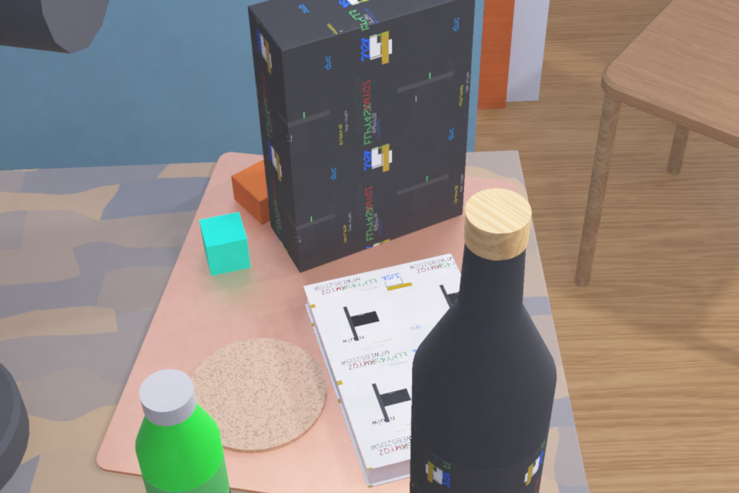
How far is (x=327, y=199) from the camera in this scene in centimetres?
86.9

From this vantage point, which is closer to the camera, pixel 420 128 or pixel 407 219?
pixel 420 128

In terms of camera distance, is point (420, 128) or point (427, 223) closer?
point (420, 128)

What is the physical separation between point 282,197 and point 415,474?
11.98 inches

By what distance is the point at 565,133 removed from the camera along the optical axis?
2.40 meters

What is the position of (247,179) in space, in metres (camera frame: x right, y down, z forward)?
(-0.101, -0.056, 0.949)

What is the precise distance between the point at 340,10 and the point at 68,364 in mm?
329

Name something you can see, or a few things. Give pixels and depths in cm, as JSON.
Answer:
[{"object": "bottle", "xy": [484, 367], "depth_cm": 56.0}, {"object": "box", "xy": [361, 119], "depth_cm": 83.1}]

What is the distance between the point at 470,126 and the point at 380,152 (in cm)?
57.1

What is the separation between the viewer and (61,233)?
950 millimetres

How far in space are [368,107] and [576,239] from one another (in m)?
1.41

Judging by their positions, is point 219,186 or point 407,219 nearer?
point 407,219

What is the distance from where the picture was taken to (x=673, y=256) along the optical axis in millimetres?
2136

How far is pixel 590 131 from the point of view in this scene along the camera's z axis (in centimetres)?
240.0

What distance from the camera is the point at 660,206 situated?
2.23m

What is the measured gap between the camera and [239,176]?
0.95m

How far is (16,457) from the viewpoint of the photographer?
2.546 feet

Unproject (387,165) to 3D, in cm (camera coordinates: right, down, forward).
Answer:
(1.4, -6.2, 87.5)
